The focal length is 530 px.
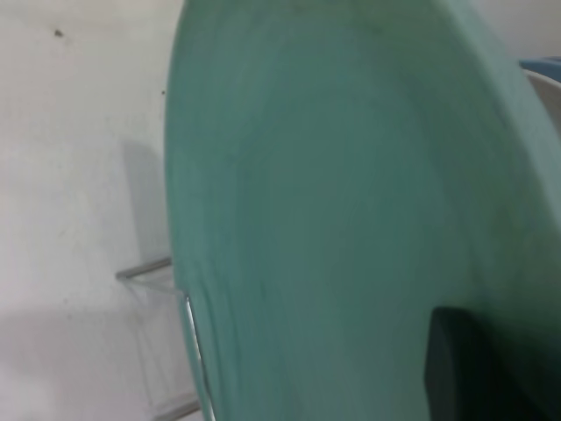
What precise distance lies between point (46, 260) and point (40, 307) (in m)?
0.025

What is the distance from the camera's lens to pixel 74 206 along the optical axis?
29.9 cm

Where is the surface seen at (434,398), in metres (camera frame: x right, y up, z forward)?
(0.034, -0.040, 0.117)

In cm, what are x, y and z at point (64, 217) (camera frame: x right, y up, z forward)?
(-11.6, -0.1, 29.6)

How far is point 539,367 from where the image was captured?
0.323ft

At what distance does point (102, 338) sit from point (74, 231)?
0.062 m

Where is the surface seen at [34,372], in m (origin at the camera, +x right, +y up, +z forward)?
(-0.124, -0.081, 0.278)

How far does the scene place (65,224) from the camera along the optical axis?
0.296 meters

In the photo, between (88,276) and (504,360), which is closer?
(504,360)

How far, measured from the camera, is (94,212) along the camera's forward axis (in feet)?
0.995

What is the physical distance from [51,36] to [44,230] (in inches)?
4.40

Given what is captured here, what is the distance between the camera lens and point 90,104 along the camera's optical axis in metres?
0.312

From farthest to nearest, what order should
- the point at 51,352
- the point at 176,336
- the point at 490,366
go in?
the point at 176,336
the point at 51,352
the point at 490,366

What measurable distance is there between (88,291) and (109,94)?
4.56 inches

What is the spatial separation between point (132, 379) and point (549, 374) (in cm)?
24.9

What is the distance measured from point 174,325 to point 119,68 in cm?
15.7

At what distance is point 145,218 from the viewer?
316 millimetres

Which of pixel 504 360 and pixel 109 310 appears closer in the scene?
pixel 504 360

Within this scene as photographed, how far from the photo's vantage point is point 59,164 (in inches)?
11.76

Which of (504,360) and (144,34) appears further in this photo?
(144,34)

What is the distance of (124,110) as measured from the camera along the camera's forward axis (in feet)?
1.051

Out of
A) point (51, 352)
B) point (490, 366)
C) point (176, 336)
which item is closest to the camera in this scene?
point (490, 366)

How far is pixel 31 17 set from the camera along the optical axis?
11.98 inches
